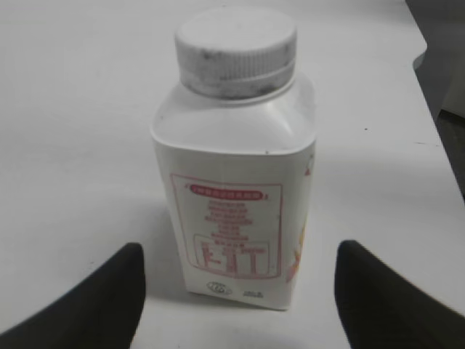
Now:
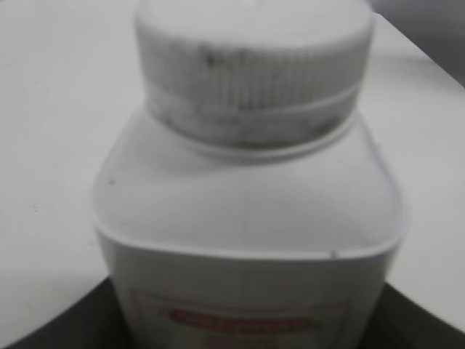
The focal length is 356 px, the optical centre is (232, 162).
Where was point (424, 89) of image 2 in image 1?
[361, 23]
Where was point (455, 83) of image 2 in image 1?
[391, 19]
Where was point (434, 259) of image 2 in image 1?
[289, 106]
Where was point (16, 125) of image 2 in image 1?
[73, 41]
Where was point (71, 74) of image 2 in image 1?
[109, 14]
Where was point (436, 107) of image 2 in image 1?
[360, 34]
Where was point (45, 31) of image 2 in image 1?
out of view
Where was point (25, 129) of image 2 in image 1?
[78, 43]
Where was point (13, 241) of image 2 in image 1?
[69, 90]
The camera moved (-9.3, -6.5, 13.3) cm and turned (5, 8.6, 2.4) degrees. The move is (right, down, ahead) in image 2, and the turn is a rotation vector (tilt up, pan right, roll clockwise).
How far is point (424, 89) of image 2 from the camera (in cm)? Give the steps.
Match in image 1: (361, 23)
Lens distortion: small
Corrected for the turn = (361, 23) rotated by (-5, -8.6, -2.4) degrees = (296, 59)
Parallax in x = 296 − 424 = -128 px
Pixels from centre = 296 − 232 = 64 px
Depth = (focal length × move right − pixels from centre × move ahead) / parallax = (356 × (-9.3) − 64 × 13.3) / (-128) = (-3310.8 − 851.2) / (-128) = -4162 / (-128) = 32.5 cm
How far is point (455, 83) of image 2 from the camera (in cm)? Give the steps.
Match in image 1: (391, 19)
Lens distortion: small
Corrected for the turn = (391, 19) rotated by (-5, -8.6, -2.4) degrees = (322, 55)
Parallax in x = 322 − 455 = -133 px
Pixels from centre = 322 − 232 = 90 px
Depth = (focal length × move right − pixels from centre × move ahead) / parallax = (356 × (-9.3) − 90 × 13.3) / (-133) = (-3310.8 − 1197) / (-133) = -4507.8 / (-133) = 33.9 cm
